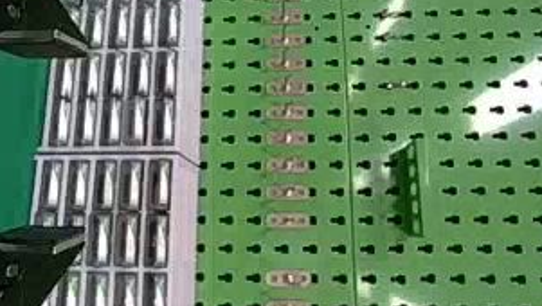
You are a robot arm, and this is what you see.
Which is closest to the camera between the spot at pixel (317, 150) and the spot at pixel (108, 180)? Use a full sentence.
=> Comparing the spot at pixel (317, 150) with the spot at pixel (108, 180), the nearer to the camera is the spot at pixel (108, 180).
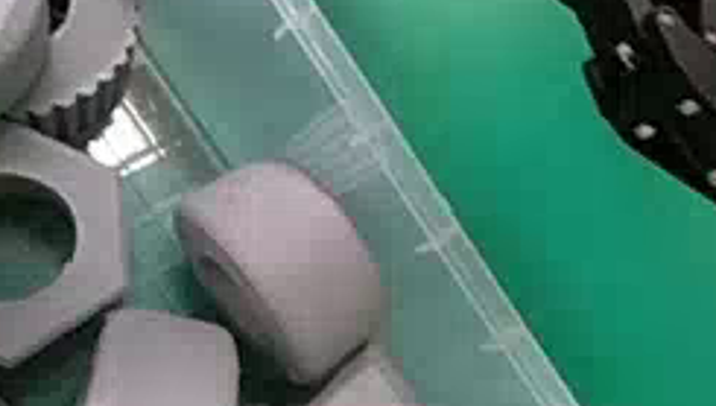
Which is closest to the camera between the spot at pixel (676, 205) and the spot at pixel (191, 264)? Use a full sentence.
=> Comparing the spot at pixel (676, 205) with the spot at pixel (191, 264), the nearer to the camera is the spot at pixel (191, 264).
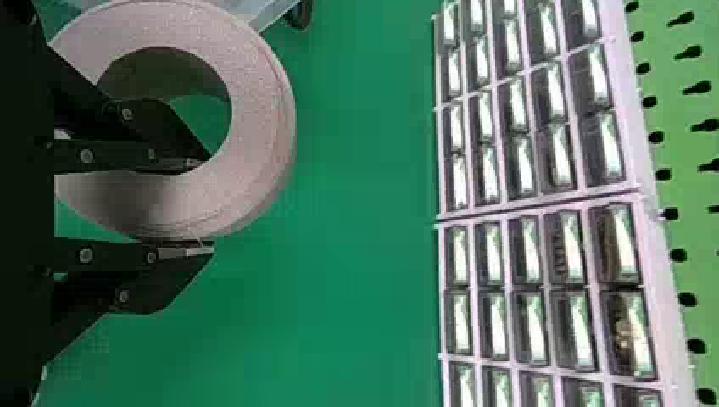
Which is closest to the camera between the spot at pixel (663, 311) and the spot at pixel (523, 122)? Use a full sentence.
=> Comparing the spot at pixel (663, 311) with the spot at pixel (523, 122), the nearer to the camera is the spot at pixel (663, 311).
